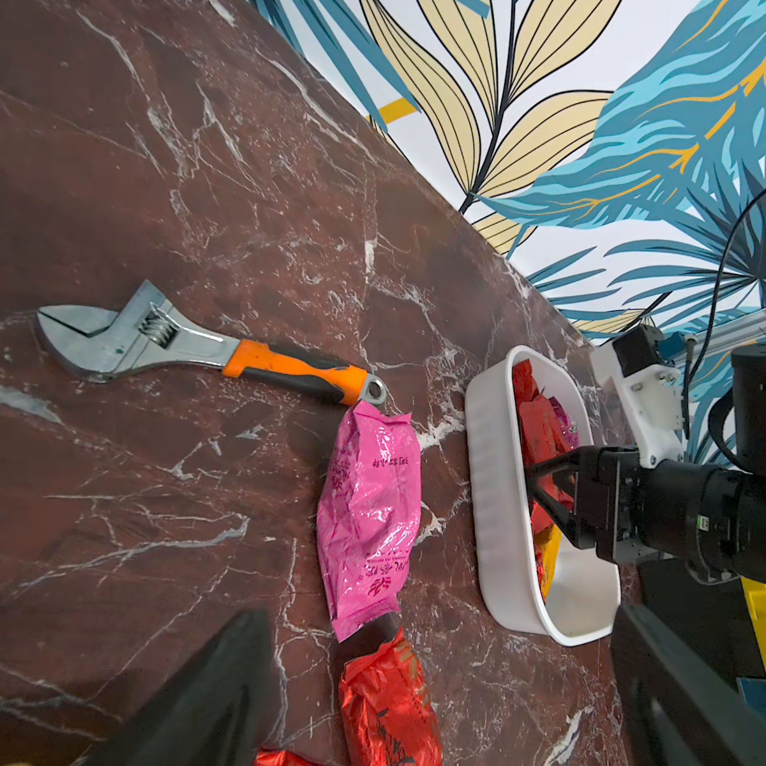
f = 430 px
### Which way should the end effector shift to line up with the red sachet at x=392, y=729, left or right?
left

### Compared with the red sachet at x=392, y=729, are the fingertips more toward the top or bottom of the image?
top

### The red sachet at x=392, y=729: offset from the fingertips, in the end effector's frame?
left: 2.7 cm; down: 19.3 cm; forward: 7.4 cm

